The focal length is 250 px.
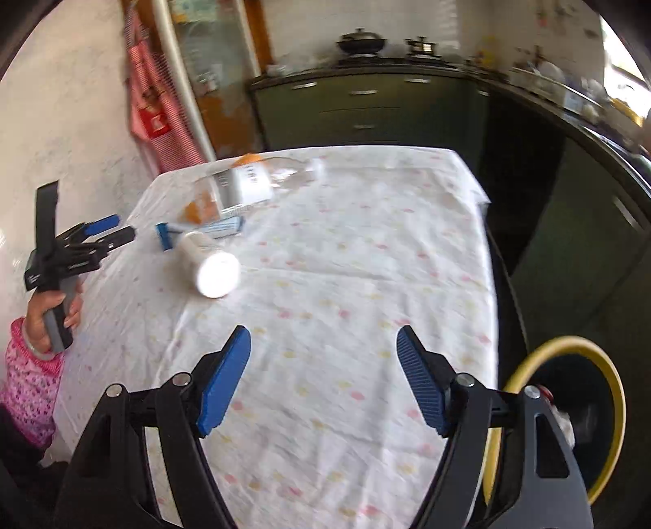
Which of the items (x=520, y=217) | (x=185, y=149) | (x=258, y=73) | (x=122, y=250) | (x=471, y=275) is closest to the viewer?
(x=471, y=275)

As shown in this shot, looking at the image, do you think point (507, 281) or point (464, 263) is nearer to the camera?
point (464, 263)

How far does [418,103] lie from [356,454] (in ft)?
4.784

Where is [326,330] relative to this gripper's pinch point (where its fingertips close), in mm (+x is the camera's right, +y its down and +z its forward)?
(2, 10, 56)

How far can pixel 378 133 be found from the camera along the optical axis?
1255mm

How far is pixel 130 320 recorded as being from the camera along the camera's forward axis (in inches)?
8.74

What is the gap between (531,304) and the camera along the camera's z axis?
2.083 ft

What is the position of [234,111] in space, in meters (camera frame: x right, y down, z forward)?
(-0.450, -0.793, 1.035)

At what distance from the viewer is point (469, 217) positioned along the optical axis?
233 mm

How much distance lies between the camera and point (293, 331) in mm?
189

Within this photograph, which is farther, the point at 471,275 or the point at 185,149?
the point at 185,149

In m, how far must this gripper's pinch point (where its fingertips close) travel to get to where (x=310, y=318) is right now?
0.066

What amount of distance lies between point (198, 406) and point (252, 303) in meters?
0.152

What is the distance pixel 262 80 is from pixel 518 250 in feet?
5.122

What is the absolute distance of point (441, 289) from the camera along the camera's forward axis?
0.189 meters

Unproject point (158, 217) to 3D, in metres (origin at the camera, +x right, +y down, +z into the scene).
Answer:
(-0.284, -0.087, 0.359)

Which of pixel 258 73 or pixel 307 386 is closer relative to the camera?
pixel 307 386

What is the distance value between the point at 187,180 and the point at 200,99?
0.700 metres

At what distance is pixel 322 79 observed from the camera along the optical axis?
3.472 feet

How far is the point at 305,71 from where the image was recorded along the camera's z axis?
1127mm

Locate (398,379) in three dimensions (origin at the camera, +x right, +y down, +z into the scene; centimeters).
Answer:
(5.0, 7.4, 15.1)

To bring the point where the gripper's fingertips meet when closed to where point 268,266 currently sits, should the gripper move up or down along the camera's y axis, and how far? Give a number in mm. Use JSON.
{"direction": "up", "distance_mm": 38}

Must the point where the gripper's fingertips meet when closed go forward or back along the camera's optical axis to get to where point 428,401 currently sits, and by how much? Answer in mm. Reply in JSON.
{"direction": "back", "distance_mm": 57}

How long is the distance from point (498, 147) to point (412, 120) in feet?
1.752

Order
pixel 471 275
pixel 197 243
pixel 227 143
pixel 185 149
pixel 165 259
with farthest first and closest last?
pixel 227 143 > pixel 185 149 > pixel 165 259 > pixel 197 243 > pixel 471 275

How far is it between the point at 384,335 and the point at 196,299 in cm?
17.9

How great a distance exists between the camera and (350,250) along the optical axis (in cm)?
23.3
